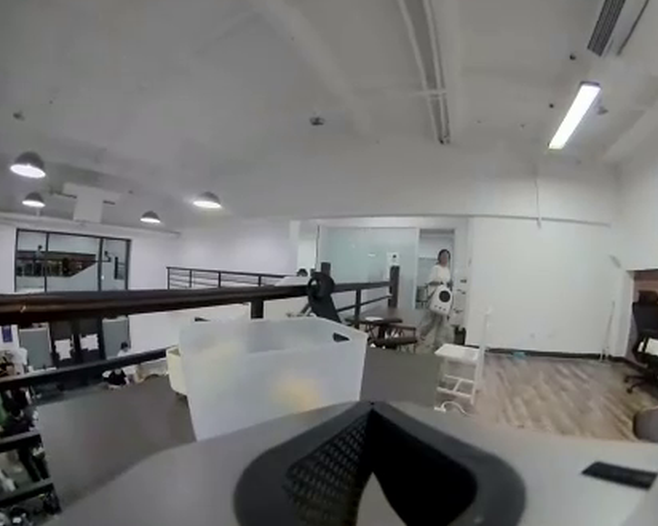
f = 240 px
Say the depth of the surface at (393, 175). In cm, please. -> About 367.5 centimeters from the camera.
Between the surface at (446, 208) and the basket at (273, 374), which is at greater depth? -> Looks like the surface at (446, 208).
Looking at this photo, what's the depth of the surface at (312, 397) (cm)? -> About 40.4 centimeters from the camera.
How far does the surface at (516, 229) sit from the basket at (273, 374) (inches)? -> Around 155.9 inches, point to point.
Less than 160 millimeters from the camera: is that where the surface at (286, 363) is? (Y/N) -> N.
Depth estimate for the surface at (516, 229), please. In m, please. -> 2.971 meters, roughly.
